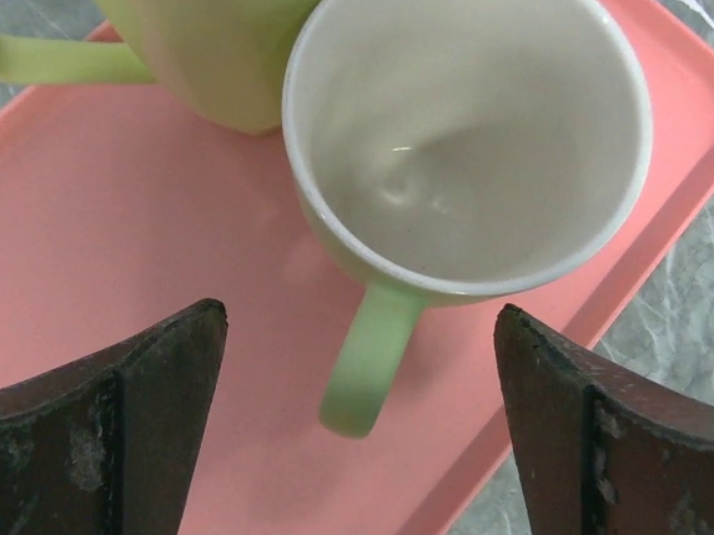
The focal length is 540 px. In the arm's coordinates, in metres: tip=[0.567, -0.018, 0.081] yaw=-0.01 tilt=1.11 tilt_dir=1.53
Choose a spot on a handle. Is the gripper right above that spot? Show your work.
Handle: pixel (390, 308)
Going straight down, the gripper lands at: (357, 309)
Error right in the image ~ 0.007 m
Error up in the image ~ -0.003 m
Image right, in the arm's axes = (cos(yaw), sin(yaw)) = (cos(-0.01), sin(-0.01)) = (1.000, -0.010)
Image up, in the arm's axes = (-sin(yaw), cos(yaw)) = (0.010, 1.000)
Move = error right * image right + error up * image up = 0.007 * (1.000, -0.010) + (-0.003) * (0.010, 1.000) = (0.007, -0.003) m
Target = tip + move = (0.567, -0.018) + (0.007, -0.003) = (0.574, -0.021) m
Distance to move = sqrt(0.007**2 + (-0.003)**2) = 0.008 m
Lined up (within 0.02 m)? 0.008 < 0.02, so yes
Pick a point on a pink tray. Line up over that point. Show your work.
Pink tray: pixel (102, 212)
Going straight down, the gripper lands at: (357, 309)
Error right in the image ~ -0.095 m
Error up in the image ~ 0.040 m
Image right, in the arm's axes = (cos(yaw), sin(yaw)) = (cos(-0.01), sin(-0.01)) = (1.000, -0.010)
Image up, in the arm's axes = (-sin(yaw), cos(yaw)) = (0.010, 1.000)
Move = error right * image right + error up * image up = -0.095 * (1.000, -0.010) + 0.040 * (0.010, 1.000) = (-0.095, 0.041) m
Target = tip + move = (0.567, -0.018) + (-0.095, 0.041) = (0.472, 0.023) m
Distance to move = sqrt((-0.095)**2 + 0.041**2) = 0.103 m
Lined up before the move (within 0.02 m)? 0.103 >= 0.02, so no
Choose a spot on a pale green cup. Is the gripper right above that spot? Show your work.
Pale green cup: pixel (467, 117)
Going straight down, the gripper lands at: (357, 309)
Error right in the image ~ 0.035 m
Error up in the image ~ 0.063 m
Image right, in the arm's axes = (cos(yaw), sin(yaw)) = (cos(-0.01), sin(-0.01)) = (1.000, -0.010)
Image up, in the arm's axes = (-sin(yaw), cos(yaw)) = (0.010, 1.000)
Move = error right * image right + error up * image up = 0.035 * (1.000, -0.010) + 0.063 * (0.010, 1.000) = (0.036, 0.063) m
Target = tip + move = (0.567, -0.018) + (0.036, 0.063) = (0.603, 0.045) m
Distance to move = sqrt(0.036**2 + 0.063**2) = 0.073 m
Lined up (within 0.02 m)? 0.073 >= 0.02, so no
